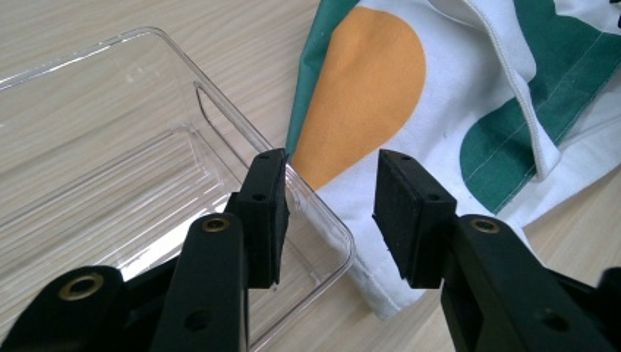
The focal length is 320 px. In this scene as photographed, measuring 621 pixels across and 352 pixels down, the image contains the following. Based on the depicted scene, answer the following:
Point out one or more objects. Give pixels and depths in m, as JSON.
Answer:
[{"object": "tray", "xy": [110, 169], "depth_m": 0.207}]

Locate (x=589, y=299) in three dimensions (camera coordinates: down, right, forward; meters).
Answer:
(0.025, 0.057, 0.065)

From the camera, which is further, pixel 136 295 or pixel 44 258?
pixel 44 258

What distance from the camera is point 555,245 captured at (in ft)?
0.68

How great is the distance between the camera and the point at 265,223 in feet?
0.26

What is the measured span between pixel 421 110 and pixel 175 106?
0.17m

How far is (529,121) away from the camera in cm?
17.1

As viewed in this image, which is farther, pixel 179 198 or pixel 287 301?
pixel 179 198

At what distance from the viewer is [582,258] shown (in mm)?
204

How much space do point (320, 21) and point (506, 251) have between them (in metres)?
0.22

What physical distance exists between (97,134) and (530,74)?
0.29 metres

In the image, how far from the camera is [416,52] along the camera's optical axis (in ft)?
0.59

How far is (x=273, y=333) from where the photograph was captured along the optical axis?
0.17 meters

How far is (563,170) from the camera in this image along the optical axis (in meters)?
0.21

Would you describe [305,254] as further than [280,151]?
Yes

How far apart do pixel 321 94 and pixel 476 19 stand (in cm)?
9.3

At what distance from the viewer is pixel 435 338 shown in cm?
17.3

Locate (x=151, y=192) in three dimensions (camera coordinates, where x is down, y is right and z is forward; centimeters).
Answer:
(1.1, -10.1, 20.1)
